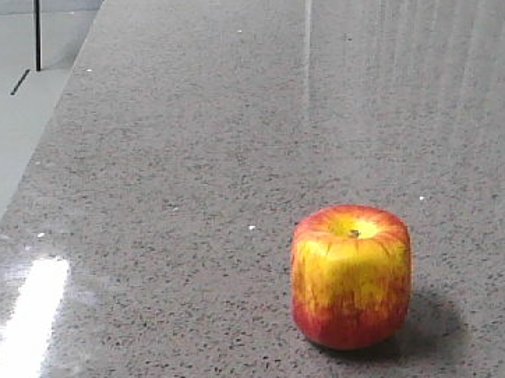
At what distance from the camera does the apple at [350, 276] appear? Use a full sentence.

Relative to the camera, the apple at [350, 276] sits at a depth of 340 millimeters.

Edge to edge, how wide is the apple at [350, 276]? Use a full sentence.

A gripper closing on the apple at [350, 276] needs an opening of about 60 millimeters.

